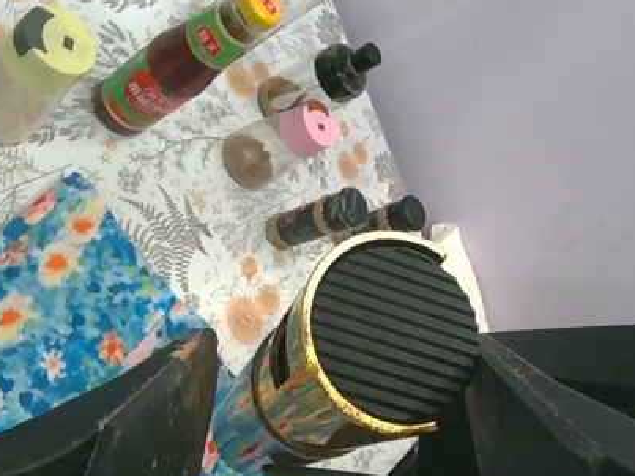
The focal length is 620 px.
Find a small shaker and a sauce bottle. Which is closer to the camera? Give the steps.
Small shaker: at (341, 210), depth ~ 58.2 cm
Sauce bottle: at (183, 60), depth ~ 45.6 cm
Depths: 45.6 < 58.2
Closer to the camera: sauce bottle
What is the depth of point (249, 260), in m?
0.62
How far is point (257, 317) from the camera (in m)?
0.61
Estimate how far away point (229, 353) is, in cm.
56.9
